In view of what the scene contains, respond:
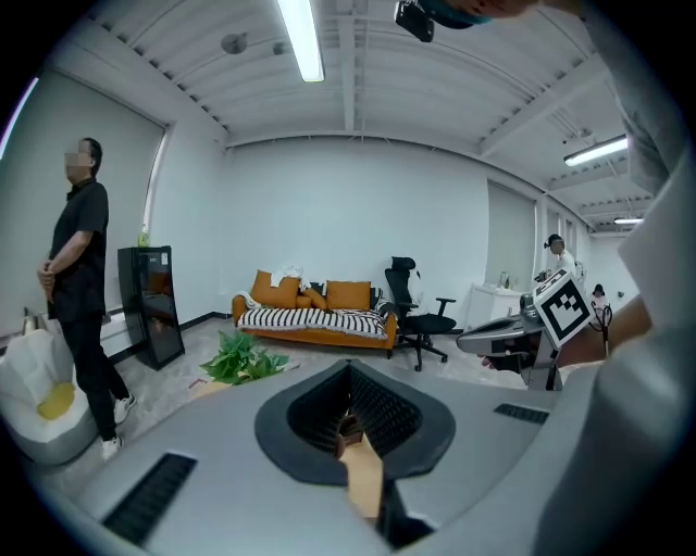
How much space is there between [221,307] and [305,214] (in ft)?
6.321

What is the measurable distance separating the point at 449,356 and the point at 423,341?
403 mm

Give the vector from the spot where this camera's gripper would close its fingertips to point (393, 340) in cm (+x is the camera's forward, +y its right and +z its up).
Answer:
(139.6, 45.0, -52.8)

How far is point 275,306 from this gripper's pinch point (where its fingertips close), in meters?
1.836

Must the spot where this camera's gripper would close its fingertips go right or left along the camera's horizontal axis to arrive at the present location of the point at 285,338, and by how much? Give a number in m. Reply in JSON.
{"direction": "left", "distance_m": 0.622}

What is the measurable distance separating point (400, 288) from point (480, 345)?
1.737 meters

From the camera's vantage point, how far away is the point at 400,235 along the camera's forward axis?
79.92 inches

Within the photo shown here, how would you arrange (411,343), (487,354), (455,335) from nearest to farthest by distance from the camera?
(487,354) < (411,343) < (455,335)

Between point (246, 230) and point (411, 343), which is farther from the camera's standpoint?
point (246, 230)

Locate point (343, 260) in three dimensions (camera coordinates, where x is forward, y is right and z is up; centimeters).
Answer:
(209.1, -3.6, 26.7)

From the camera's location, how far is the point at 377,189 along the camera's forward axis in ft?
6.465

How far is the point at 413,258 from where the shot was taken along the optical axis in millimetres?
2060

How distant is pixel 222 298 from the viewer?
2179 millimetres

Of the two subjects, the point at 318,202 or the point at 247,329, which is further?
the point at 318,202

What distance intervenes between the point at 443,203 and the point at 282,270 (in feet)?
7.642

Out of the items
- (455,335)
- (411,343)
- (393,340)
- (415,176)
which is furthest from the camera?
(455,335)

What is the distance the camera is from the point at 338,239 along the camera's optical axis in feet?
6.766

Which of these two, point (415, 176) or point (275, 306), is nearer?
point (275, 306)

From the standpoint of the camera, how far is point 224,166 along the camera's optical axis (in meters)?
1.913

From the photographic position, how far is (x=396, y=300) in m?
1.783

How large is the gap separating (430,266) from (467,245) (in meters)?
0.673

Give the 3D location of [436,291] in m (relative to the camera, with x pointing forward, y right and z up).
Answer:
(2.098, 1.256, -0.150)

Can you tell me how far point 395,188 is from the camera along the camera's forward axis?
1960 millimetres

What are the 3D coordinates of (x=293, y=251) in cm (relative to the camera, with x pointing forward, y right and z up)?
(209.9, -69.9, 39.1)

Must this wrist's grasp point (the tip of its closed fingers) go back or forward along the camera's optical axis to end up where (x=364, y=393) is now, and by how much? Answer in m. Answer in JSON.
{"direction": "back", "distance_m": 0.024}

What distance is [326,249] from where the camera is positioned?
2081 mm

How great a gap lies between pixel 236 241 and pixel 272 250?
0.611m
